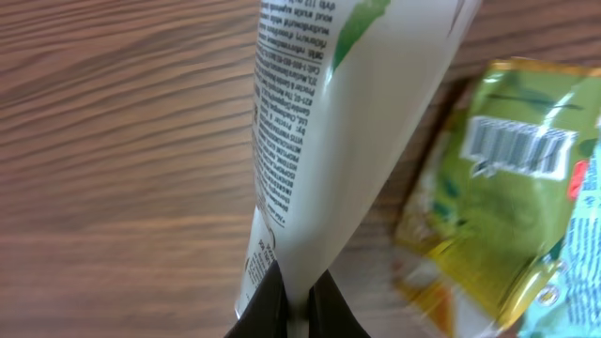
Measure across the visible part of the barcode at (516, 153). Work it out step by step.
Actual span ≈ 2.1 cm
Endpoints: (514, 172), (521, 123)
Span in pixels = √((521 - 514)² + (172 - 123)²) = 49 px
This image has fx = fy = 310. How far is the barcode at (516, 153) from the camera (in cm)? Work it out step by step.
Depth = focal length × actual span / span in pixels = 310 × 2.1 / 49 = 13.3 cm
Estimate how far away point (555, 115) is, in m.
0.119
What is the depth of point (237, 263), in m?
0.214
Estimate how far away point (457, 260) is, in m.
0.143
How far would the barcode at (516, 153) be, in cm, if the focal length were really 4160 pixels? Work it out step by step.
Depth = focal length × actual span / span in pixels = 4160 × 2.1 / 49 = 178.3 cm
